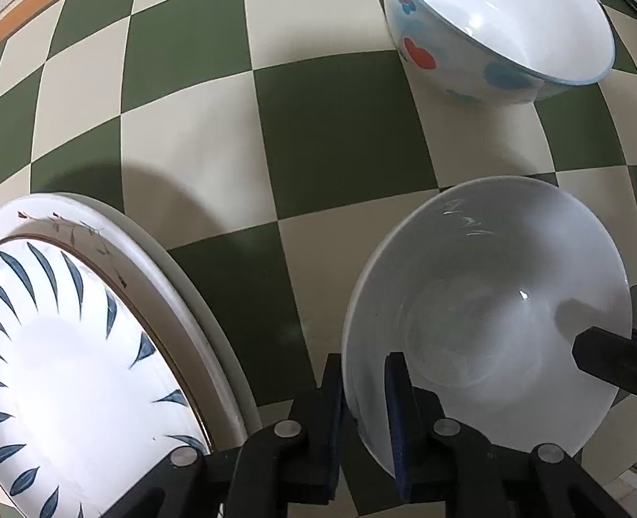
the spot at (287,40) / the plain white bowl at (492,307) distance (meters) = 0.17
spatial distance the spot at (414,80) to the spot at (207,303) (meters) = 0.15
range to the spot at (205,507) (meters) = 0.06
